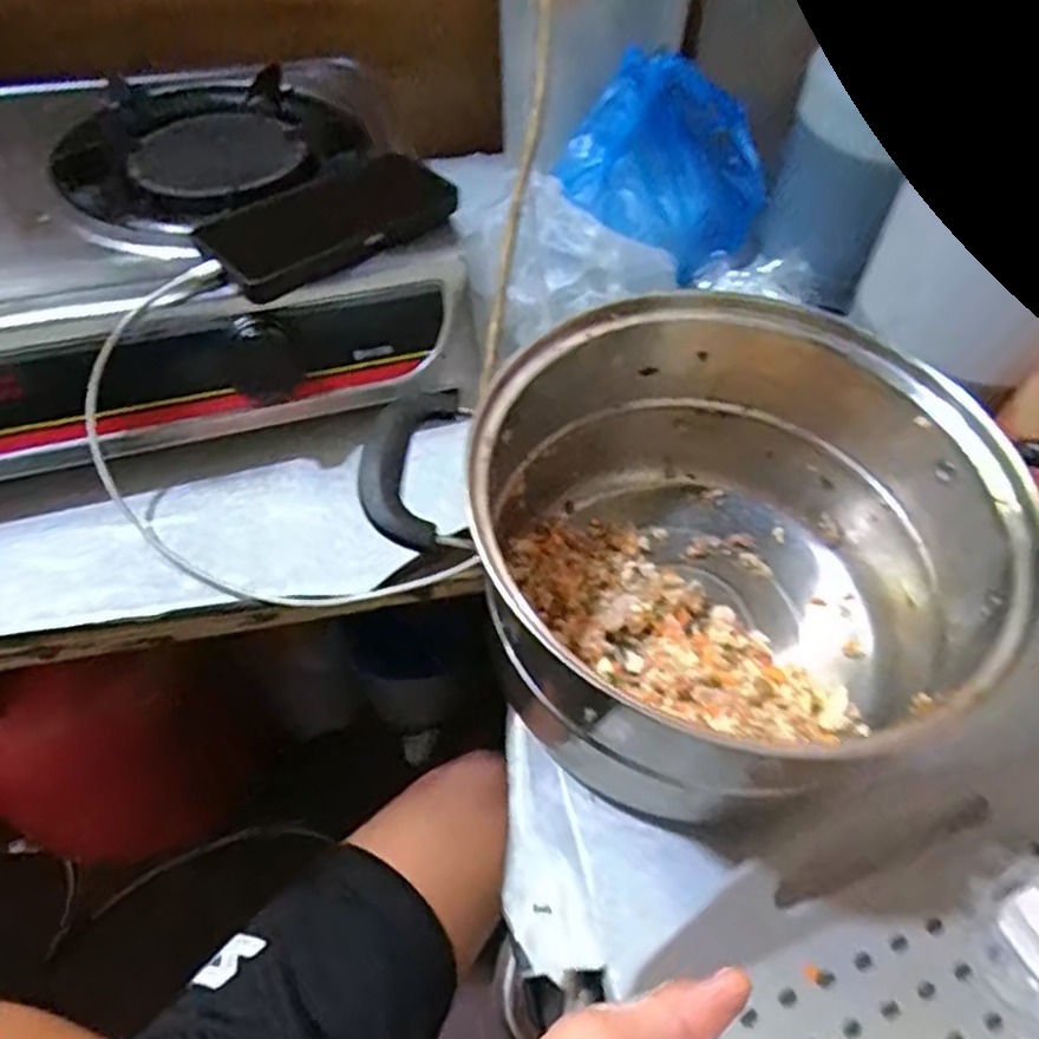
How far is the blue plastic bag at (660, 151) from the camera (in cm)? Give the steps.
Edge pixels: (592, 104), (753, 225)
Real size ≈ 15.8 cm
Size in pixels = √((753 - 592)² + (225 - 104)²) = 201 px
Focal length ≈ 780 px
Distance = focal length · real size / size in pixels = 780 · 15.8 / 201 = 61.3 cm
